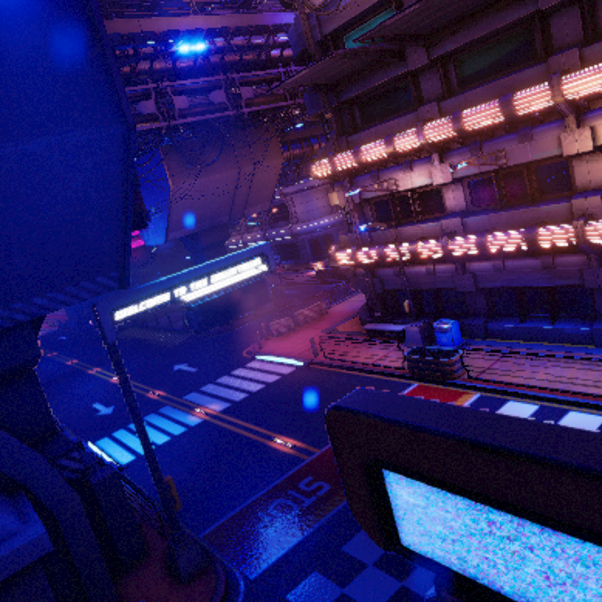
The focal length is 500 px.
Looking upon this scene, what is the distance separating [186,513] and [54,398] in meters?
20.2

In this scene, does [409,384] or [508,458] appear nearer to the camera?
[508,458]

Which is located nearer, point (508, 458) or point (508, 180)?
point (508, 458)

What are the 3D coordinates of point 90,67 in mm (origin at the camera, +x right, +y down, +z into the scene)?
(-4216, -4666, 9382)

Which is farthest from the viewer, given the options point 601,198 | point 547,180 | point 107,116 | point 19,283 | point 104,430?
point 104,430

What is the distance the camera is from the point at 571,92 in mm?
16439

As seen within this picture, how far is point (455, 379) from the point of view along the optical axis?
767 inches

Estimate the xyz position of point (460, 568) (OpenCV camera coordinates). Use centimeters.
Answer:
(77, 132, 258)

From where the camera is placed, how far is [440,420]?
7.92 feet

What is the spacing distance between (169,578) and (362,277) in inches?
702

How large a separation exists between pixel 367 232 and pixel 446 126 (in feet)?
22.4

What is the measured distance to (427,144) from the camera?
20.5m

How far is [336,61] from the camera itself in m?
19.3

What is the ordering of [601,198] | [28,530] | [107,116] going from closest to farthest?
1. [28,530]
2. [107,116]
3. [601,198]

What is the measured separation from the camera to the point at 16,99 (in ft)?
27.9

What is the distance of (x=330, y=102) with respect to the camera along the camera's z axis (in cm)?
2398

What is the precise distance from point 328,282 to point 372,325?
1783 cm

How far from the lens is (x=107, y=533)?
41.8ft

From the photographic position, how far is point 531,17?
17.5 metres

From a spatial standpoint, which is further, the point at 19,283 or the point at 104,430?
the point at 104,430

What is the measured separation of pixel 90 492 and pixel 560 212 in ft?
58.4

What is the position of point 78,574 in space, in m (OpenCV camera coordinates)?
(-5.17, 6.32, 10.93)

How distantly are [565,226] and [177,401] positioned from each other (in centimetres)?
1846
